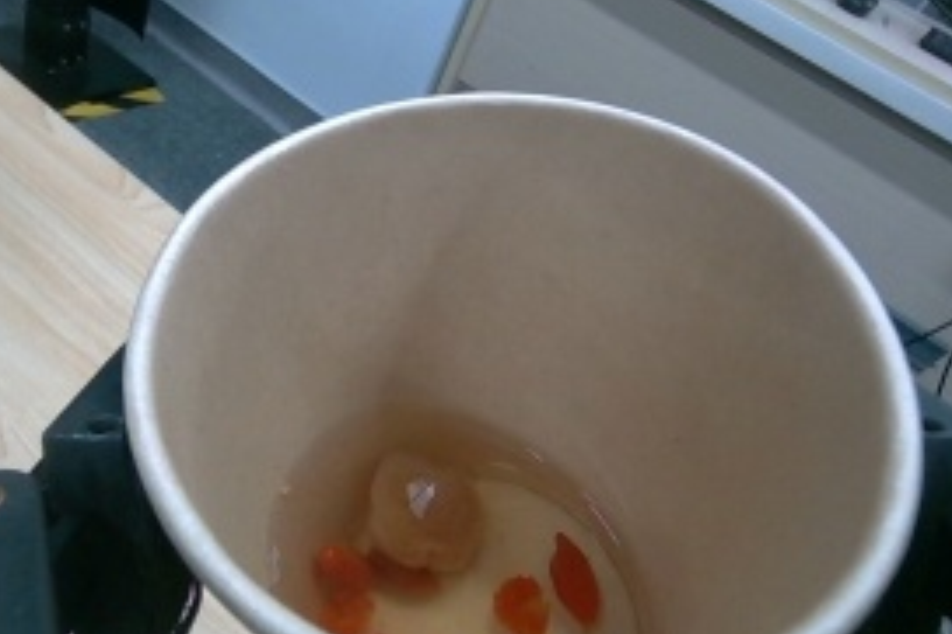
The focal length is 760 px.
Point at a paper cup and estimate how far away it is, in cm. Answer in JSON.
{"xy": [512, 274], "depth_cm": 11.7}
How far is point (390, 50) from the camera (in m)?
1.577
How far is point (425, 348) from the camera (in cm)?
12.9
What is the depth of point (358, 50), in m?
1.618
